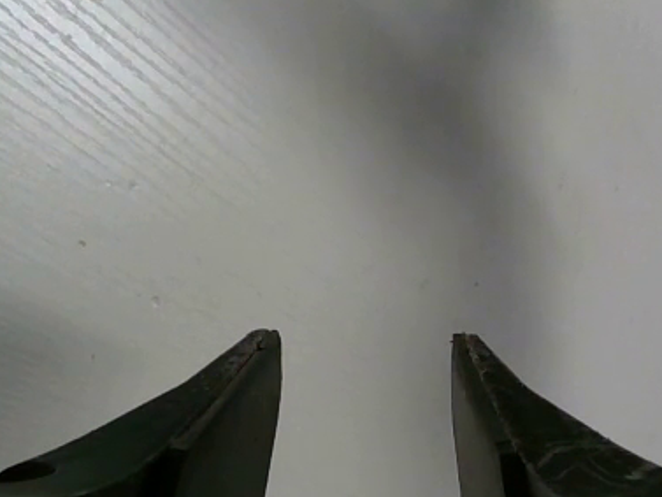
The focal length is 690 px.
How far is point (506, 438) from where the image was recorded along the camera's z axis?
0.086 m

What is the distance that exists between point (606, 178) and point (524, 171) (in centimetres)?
9.4

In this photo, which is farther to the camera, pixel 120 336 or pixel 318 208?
pixel 318 208

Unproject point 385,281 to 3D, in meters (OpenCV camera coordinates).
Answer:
(0.026, 0.016, 0.327)

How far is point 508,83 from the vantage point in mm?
355

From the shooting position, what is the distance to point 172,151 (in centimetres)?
24.7

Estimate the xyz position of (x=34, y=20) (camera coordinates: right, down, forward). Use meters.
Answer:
(-0.087, -0.067, 0.211)

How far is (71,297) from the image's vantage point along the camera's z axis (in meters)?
0.235

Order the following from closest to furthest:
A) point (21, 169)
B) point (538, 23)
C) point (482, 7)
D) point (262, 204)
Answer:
point (21, 169), point (262, 204), point (482, 7), point (538, 23)

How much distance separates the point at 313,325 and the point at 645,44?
0.988 ft

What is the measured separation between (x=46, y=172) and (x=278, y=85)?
0.091m

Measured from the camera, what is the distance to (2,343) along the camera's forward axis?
224 mm

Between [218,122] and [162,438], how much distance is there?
0.182 meters

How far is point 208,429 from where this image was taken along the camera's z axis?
9.5 centimetres

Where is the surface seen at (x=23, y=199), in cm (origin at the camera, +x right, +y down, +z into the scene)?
(-9.4, -1.5, 21.9)

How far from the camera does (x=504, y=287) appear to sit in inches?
15.36

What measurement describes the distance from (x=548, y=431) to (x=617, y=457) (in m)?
0.011

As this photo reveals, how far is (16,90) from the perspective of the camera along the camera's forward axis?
21.2cm

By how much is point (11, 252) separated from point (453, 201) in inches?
8.12

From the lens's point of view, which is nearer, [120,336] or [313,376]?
[120,336]

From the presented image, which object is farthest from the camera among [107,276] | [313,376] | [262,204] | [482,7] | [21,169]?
[482,7]

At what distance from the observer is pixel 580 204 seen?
425 mm
